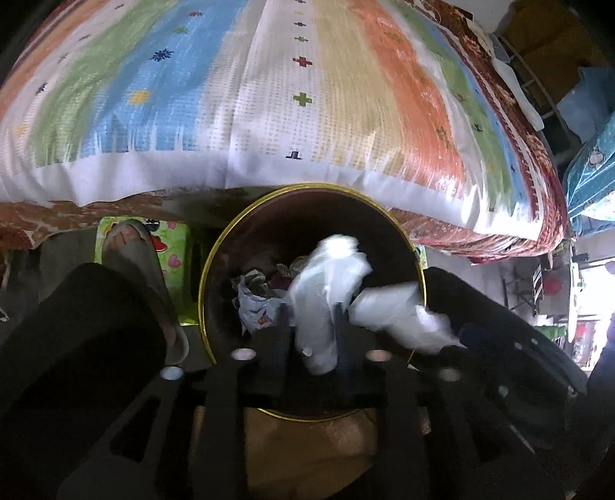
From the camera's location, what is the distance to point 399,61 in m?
0.26

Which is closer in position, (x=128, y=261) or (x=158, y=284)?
(x=128, y=261)

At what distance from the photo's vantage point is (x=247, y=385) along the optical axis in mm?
67

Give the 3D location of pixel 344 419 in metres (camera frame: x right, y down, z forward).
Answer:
(0.047, 0.228, 0.268)

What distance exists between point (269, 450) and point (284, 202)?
300mm

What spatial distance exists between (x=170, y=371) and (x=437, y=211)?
0.32 m

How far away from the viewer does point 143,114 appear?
130mm

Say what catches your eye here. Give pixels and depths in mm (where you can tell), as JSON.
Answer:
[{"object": "white tissue", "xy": [326, 284]}, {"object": "gold-rimmed bin", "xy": [215, 269], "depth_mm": 200}]

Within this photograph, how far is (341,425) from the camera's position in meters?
0.26

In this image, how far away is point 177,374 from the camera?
65mm

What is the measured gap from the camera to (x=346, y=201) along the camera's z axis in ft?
0.81

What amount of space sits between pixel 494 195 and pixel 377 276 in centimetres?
25.3

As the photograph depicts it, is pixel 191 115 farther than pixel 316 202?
No

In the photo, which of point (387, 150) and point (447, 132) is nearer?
point (387, 150)

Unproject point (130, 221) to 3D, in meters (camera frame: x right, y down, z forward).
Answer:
(-0.347, -0.064, 0.355)

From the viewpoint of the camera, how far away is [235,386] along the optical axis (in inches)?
2.45

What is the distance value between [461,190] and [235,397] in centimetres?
33.1

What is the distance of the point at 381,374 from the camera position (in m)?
0.07
